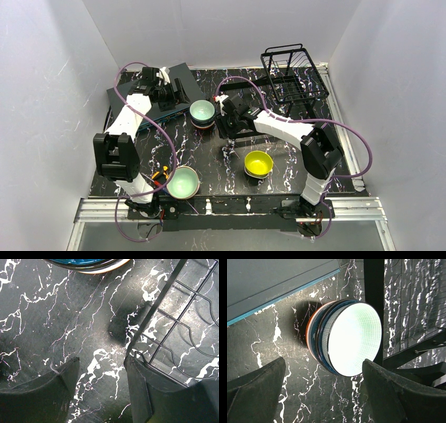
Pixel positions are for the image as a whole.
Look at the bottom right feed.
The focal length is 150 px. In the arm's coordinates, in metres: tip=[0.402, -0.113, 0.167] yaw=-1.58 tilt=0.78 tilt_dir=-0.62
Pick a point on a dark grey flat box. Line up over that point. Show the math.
Dark grey flat box: at (245, 289)
Where the gripper would land: (284, 333)
Gap right in the picture ≈ -0.059 m
Gap up in the picture ≈ 0.072 m
Picture right, in the arm's axes = (cos(yaw), sin(yaw)) = (cos(-1.58), sin(-1.58)) = (-0.009, -1.000)
Picture up, in the arm's axes = (-sin(yaw), cos(yaw)) = (1.000, -0.009)
Move = gap right × picture right + gap up × picture up = -0.059 × (-0.009, -1.000) + 0.072 × (1.000, -0.009) = (0.073, 0.058) m
New position = tip + move = (0.402, -0.113) + (0.073, 0.058) = (0.475, -0.055) m
Length of the move = √(0.073² + 0.058²) = 0.093 m
Lined up to begin with (within 0.02 m)? 0.093 ≥ 0.02, so no
